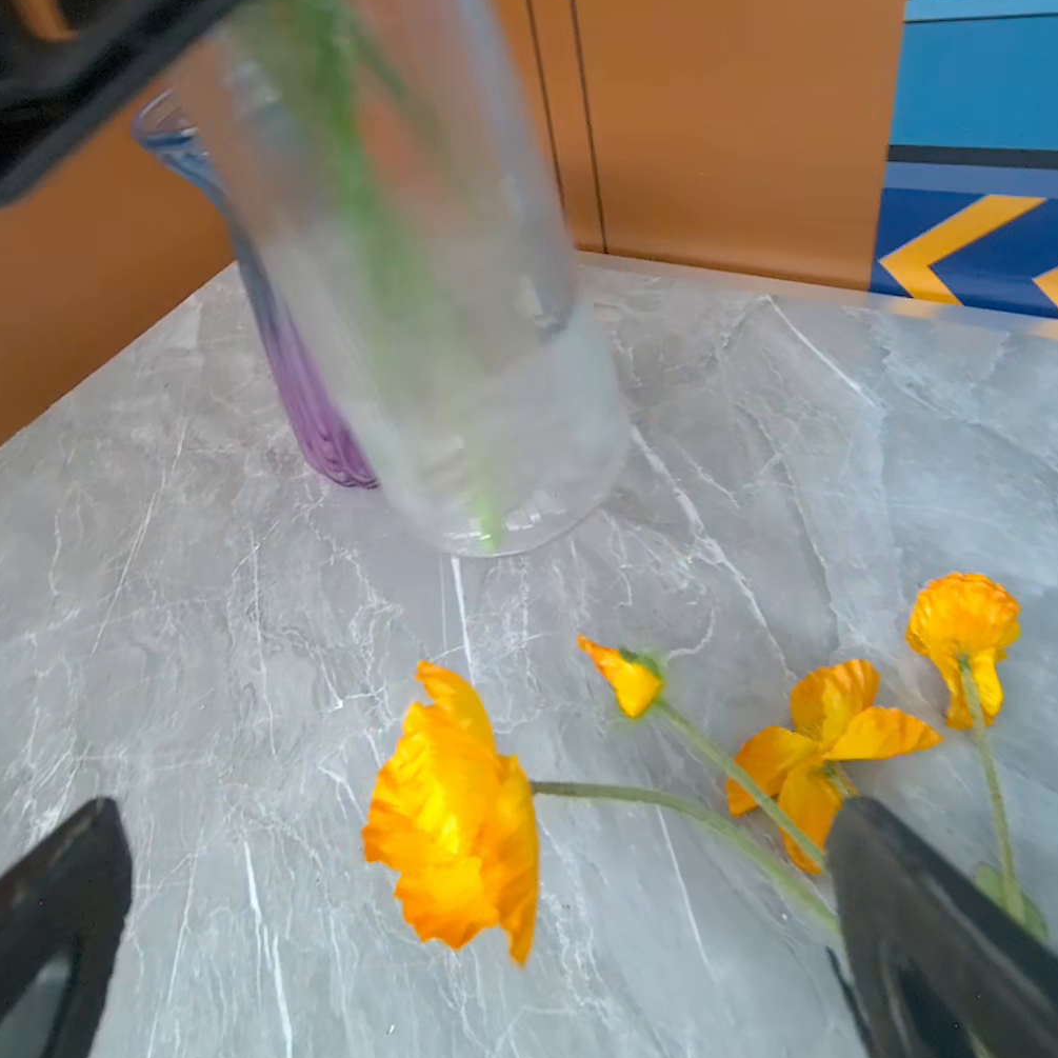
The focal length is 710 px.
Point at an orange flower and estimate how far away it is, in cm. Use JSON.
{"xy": [841, 726], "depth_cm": 25.9}
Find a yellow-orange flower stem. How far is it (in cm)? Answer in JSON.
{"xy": [707, 819], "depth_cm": 26.7}
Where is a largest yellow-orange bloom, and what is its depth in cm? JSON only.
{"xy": [448, 832], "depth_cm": 16.1}
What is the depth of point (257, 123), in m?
0.140
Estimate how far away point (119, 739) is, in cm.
36.7
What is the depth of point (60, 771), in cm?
36.3
